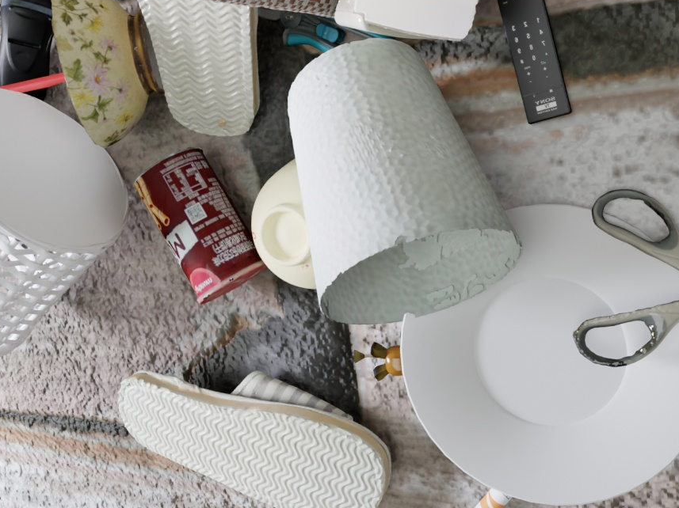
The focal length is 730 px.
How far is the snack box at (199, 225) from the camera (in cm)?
63.6
